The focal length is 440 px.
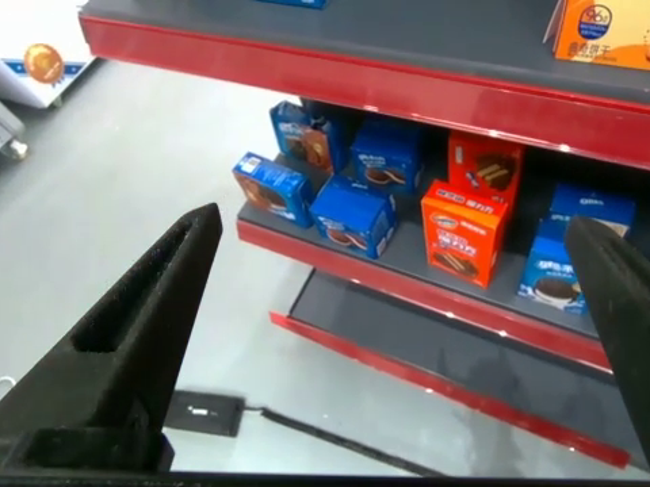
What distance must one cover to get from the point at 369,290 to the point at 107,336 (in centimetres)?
111.5

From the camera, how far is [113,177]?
5.934ft

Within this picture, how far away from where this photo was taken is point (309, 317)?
1189 millimetres

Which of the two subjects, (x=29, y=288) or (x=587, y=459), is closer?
(x=587, y=459)

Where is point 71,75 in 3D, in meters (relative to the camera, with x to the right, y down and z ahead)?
(-1.192, -0.795, 2.180)

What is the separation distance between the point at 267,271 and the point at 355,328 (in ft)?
1.15

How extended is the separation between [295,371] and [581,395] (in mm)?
692

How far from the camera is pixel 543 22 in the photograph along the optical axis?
0.33 m

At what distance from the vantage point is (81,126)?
6.605 feet

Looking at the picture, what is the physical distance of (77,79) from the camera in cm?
221.5

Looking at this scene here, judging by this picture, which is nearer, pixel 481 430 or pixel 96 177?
pixel 481 430

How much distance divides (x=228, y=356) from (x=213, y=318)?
0.13 meters

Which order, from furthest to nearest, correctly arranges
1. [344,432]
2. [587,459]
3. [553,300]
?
[344,432] > [587,459] > [553,300]

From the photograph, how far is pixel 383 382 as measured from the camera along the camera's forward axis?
3.661 feet

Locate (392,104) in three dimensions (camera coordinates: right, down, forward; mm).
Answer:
(56, -113, 361)

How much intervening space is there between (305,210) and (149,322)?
0.69 m

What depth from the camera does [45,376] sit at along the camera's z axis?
0.255ft

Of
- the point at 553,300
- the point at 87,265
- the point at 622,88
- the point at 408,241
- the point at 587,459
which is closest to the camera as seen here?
the point at 622,88

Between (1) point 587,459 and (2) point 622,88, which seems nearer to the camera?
(2) point 622,88

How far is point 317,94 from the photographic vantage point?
39.7cm

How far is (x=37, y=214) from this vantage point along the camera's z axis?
1811mm

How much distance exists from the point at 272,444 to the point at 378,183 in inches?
28.69

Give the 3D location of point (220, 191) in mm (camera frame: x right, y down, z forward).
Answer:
(-374, -188, 1639)
